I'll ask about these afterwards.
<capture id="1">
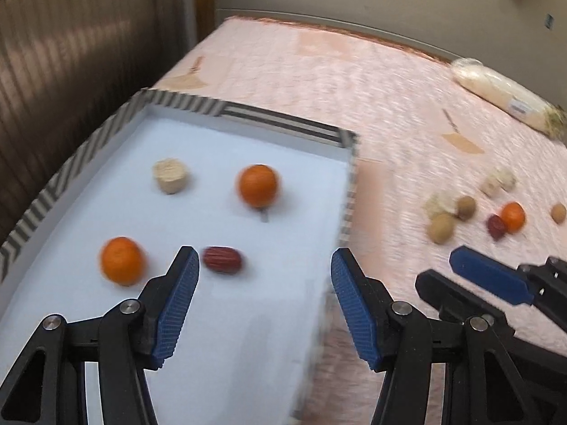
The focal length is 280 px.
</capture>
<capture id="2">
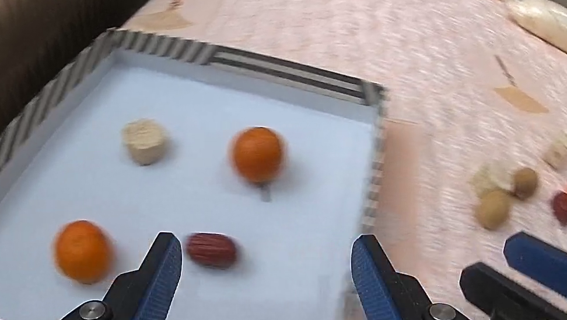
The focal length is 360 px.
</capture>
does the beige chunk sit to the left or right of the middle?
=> left
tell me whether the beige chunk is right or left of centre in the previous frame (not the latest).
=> left
